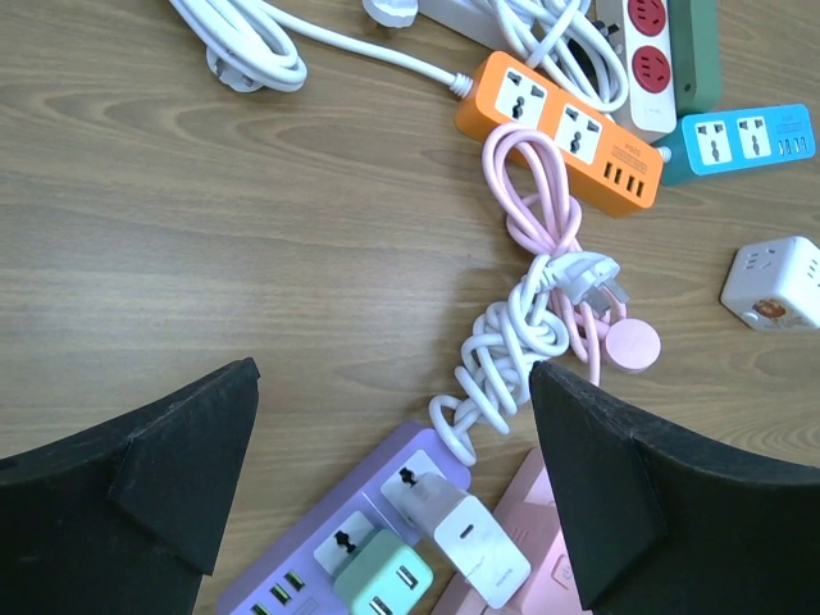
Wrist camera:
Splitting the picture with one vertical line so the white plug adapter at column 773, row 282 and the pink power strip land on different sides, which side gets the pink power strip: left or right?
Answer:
left
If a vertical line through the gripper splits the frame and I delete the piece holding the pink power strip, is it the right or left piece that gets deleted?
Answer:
right
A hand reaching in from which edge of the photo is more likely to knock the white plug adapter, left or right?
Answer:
right
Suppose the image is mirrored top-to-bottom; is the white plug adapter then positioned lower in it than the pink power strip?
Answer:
yes
